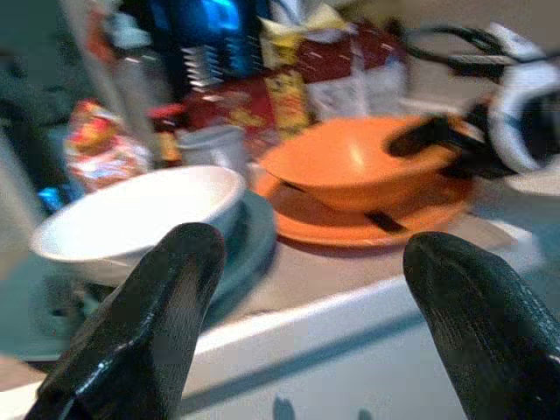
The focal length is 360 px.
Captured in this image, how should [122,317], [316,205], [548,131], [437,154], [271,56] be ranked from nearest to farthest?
[122,317], [548,131], [437,154], [316,205], [271,56]

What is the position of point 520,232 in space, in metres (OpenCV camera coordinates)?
(0.184, 0.017, 0.276)

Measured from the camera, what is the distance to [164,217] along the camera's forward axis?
33.9cm

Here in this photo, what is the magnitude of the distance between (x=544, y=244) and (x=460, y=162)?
0.091 meters

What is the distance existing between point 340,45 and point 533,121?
361mm

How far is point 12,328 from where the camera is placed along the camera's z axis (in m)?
0.240

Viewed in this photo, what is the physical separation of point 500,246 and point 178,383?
26.8cm

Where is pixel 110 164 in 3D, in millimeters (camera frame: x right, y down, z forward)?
(-252, -67, 517)

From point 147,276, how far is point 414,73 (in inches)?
23.34

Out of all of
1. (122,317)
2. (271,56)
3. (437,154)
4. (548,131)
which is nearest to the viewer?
(122,317)

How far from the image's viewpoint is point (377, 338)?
28.9 centimetres

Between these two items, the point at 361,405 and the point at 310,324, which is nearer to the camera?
the point at 310,324

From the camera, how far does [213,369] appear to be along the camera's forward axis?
0.237m

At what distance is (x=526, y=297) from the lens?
0.213 ft

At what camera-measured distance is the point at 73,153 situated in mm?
501

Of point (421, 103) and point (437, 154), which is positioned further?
point (421, 103)

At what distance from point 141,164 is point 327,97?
30.1 centimetres

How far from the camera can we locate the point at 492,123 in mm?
247

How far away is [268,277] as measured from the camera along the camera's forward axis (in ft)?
0.919

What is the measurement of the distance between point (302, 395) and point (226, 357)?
9.9 cm

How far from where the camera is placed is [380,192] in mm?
291

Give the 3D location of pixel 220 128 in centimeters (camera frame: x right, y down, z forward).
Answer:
(-8.2, -10.8, 46.9)

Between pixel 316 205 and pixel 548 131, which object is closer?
pixel 548 131
